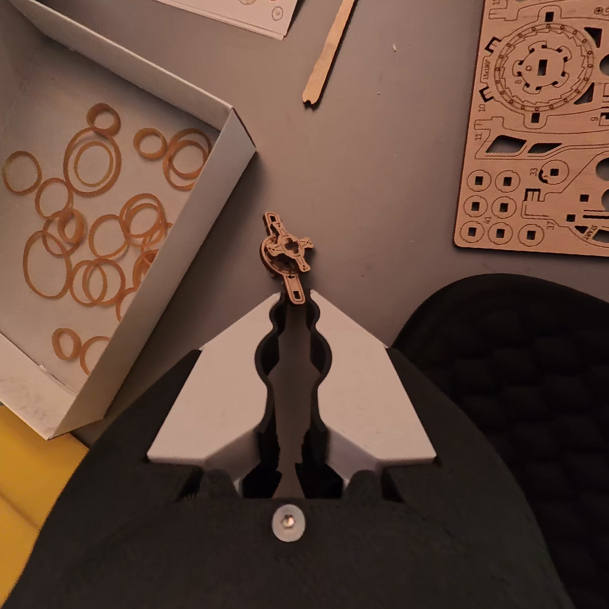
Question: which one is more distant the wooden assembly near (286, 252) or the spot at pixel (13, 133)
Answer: spot at pixel (13, 133)

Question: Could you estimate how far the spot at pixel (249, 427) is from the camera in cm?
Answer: 6.8

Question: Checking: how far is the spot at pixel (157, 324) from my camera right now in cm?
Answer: 17.1

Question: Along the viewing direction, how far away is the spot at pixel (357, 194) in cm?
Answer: 15.6

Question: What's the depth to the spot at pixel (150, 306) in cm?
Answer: 15.4

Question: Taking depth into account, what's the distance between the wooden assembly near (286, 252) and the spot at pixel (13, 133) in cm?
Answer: 20.8

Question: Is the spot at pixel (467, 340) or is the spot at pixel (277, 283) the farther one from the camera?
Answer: spot at pixel (277, 283)

